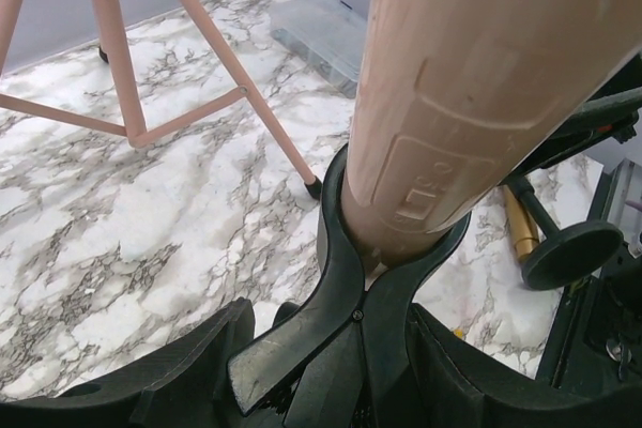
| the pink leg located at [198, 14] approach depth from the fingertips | 28.7cm |
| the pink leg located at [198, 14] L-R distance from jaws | 11.2cm left |
